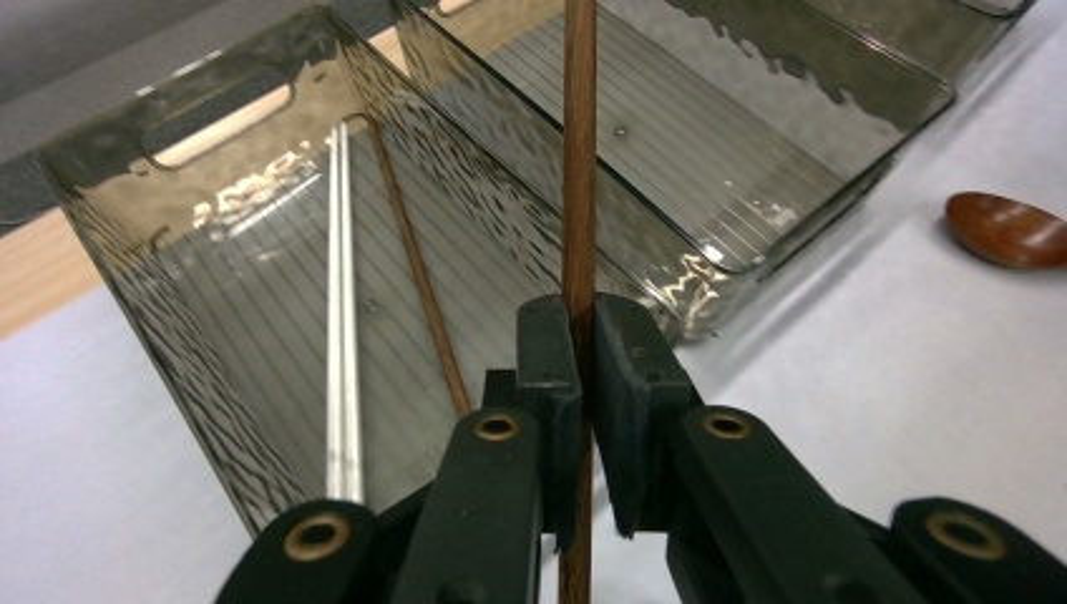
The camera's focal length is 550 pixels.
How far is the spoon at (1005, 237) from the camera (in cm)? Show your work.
Physical size ≈ 3.4 cm
Opposite edges: (999, 262), (1014, 201)
Size in pixels = √((1014 - 999)² + (262 - 201)²) = 63 px
Distance = focal length × physical size / size in pixels = 550 × 3.4 / 63 = 29.7 cm
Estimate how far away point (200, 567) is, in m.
0.233
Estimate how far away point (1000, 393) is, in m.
0.258
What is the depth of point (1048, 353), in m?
0.267
